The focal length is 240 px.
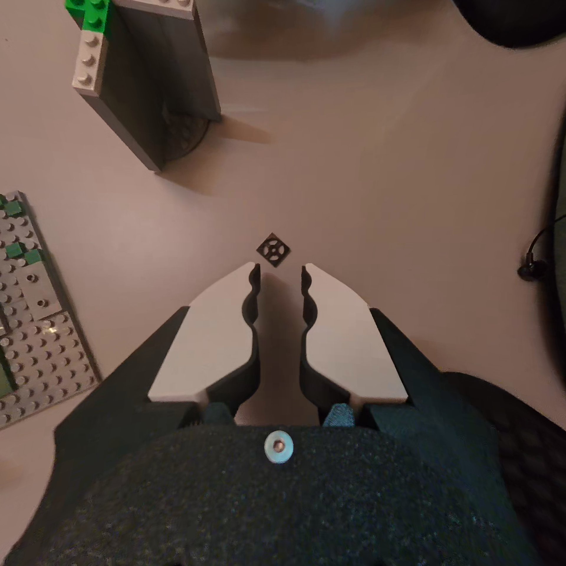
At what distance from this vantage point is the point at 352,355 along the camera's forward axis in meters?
0.07

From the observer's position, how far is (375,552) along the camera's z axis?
3.7 centimetres

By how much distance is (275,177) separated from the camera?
0.532 ft

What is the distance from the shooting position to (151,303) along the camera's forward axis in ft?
0.50

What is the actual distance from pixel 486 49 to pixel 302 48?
0.460 ft

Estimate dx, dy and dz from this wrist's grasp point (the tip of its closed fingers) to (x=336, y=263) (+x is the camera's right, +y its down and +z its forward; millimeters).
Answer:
(38, -4, 18)

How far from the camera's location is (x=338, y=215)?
0.16 meters

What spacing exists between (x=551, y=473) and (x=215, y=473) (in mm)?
214

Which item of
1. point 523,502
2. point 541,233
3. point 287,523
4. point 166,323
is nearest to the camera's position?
point 287,523

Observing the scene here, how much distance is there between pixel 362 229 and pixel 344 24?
15.1 cm

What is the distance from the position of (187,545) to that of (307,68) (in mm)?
236

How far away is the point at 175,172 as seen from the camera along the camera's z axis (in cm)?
15.7

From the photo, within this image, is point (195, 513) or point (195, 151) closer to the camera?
point (195, 513)

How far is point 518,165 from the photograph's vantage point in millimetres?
175

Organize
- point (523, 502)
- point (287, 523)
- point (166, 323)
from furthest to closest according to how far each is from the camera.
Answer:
1. point (523, 502)
2. point (166, 323)
3. point (287, 523)

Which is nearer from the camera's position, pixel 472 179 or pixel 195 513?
pixel 195 513

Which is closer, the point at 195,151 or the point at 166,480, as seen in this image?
the point at 166,480

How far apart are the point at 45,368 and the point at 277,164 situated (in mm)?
191

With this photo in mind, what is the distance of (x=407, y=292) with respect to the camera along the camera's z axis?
0.16 m

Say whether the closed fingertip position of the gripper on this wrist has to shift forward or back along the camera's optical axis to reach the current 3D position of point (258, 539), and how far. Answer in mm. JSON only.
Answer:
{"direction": "back", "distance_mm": 106}

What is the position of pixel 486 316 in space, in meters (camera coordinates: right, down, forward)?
(0.143, 0.023, 0.167)

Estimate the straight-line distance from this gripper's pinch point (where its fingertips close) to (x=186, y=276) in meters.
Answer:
0.06

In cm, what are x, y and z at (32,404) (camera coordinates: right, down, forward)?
(-14.5, 7.1, 13.8)

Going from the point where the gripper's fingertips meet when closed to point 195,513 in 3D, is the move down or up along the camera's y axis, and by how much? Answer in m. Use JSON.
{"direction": "down", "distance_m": 0.048}

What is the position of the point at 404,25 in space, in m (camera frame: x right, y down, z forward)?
(0.090, -0.190, 0.175)

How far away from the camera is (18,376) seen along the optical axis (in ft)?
0.46

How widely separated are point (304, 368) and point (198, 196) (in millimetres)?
135
